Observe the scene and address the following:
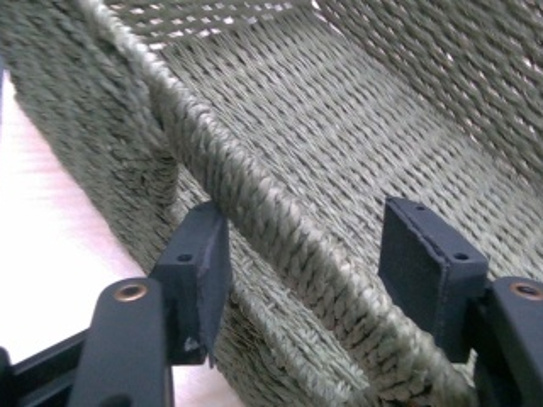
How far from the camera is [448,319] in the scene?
74 mm

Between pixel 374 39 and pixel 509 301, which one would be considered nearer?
pixel 509 301

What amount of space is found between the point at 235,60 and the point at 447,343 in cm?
25.9

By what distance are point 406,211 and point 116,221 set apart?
141 millimetres

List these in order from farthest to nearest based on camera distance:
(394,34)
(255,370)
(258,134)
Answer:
(394,34) > (258,134) > (255,370)

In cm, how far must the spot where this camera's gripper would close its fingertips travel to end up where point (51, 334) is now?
12.8

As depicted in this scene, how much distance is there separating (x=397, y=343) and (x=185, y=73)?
24.6 cm

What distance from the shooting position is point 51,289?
172 millimetres

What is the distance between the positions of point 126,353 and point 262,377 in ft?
0.288

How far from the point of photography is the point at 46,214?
19.0cm

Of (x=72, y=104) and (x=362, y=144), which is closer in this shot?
(x=72, y=104)

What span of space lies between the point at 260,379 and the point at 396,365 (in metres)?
0.076

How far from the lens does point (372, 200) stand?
0.805ft

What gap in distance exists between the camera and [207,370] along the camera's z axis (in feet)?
0.556

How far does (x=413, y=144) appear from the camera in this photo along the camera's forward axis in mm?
284

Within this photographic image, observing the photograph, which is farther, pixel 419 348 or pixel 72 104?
pixel 72 104

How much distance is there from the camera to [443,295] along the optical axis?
0.073 meters

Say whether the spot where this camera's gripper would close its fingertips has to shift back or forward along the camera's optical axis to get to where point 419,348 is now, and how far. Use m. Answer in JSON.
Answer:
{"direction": "back", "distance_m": 0.049}

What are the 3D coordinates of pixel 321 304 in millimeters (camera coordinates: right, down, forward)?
(10, 21, 76)

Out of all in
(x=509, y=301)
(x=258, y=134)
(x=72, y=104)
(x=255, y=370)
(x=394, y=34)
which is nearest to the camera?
(x=509, y=301)

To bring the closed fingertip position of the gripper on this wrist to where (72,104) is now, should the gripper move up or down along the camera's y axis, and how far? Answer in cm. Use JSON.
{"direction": "up", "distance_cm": 5.0}

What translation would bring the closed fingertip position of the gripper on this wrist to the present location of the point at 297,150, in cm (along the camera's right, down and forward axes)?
(0.8, -4.4, 13.9)

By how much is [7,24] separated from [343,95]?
219mm

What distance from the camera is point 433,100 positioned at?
0.314 metres

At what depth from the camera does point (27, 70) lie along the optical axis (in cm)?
17.7

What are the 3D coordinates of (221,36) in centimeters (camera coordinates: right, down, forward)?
(-4.0, -13.4, 29.4)

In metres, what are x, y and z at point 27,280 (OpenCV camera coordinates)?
(-0.114, 0.036, 0.171)
